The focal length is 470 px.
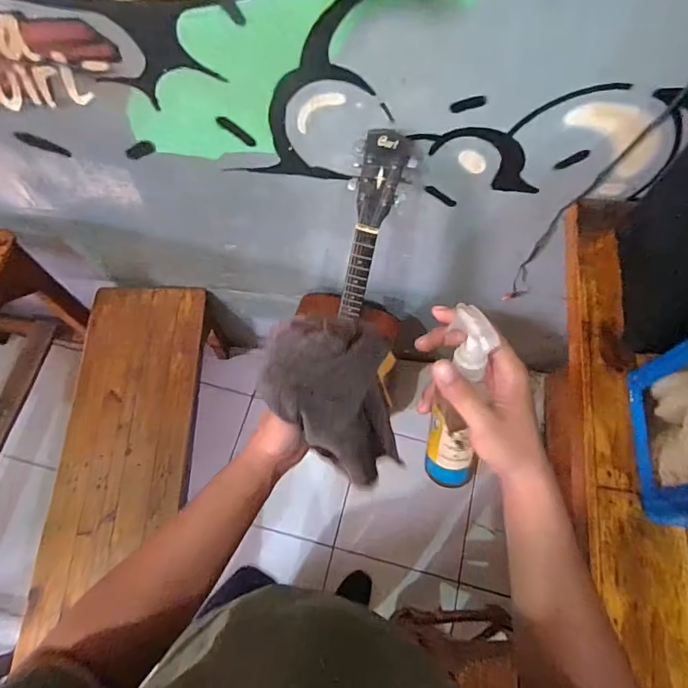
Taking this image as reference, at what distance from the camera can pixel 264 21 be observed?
0.649m

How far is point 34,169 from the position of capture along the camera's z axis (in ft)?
3.175

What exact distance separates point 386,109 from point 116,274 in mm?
933

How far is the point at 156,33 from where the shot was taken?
26.64 inches

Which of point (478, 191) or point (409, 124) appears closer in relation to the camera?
point (409, 124)

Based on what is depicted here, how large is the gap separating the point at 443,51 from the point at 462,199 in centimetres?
32.0

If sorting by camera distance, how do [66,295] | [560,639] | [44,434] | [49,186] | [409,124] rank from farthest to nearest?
1. [44,434]
2. [66,295]
3. [49,186]
4. [409,124]
5. [560,639]

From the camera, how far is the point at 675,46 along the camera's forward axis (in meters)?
0.626

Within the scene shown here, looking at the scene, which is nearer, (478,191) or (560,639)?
(560,639)

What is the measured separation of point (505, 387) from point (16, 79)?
35.11 inches

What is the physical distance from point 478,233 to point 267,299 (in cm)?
71.6

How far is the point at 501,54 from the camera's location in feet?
2.156

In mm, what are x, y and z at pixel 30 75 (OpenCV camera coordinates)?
(-494, -423, 760)

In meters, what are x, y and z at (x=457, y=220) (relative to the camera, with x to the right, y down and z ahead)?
(0.243, -0.263, 0.999)

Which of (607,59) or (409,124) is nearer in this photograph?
(607,59)

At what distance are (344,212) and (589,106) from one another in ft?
1.763

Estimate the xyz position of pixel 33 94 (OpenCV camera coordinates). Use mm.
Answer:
(-511, -411, 794)

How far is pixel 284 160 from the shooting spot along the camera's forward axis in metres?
0.883

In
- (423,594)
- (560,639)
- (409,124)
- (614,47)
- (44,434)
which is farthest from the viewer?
(44,434)

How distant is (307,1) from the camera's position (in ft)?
2.046

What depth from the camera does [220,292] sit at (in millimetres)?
1414

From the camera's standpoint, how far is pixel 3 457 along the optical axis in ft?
5.063

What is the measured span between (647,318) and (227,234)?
2.970ft
